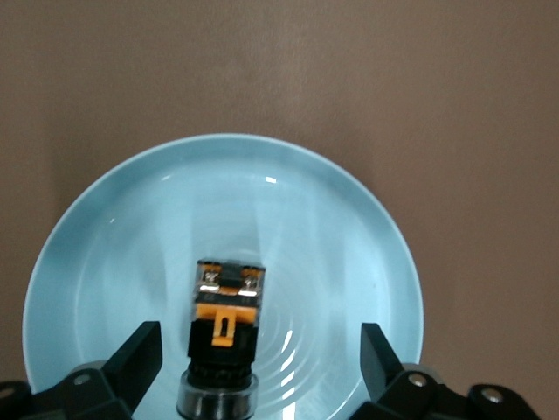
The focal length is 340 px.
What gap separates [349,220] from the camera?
170 mm

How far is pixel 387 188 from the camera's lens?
0.180 meters

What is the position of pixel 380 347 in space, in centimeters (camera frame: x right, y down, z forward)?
(3.6, 5.0, 12.5)

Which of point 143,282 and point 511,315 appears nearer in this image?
point 143,282

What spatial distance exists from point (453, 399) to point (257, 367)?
0.102 m

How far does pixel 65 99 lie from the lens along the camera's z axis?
0.161m

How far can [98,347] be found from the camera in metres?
0.168

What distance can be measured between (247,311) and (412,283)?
82 mm

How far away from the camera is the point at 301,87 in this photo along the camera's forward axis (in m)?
0.171

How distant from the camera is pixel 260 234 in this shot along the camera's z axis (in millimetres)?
172

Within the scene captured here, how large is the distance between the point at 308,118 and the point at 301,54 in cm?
3.2

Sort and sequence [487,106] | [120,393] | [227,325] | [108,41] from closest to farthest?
[120,393] → [227,325] → [108,41] → [487,106]

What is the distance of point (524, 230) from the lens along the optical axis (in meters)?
0.189

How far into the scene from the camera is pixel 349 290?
0.176 metres

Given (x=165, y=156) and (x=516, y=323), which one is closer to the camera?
(x=165, y=156)

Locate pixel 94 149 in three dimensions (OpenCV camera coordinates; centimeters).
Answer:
(-9.1, -3.1, 16.4)

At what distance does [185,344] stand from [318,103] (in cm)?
14.0

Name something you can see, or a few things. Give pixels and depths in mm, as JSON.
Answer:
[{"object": "switch", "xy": [225, 337], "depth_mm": 139}]
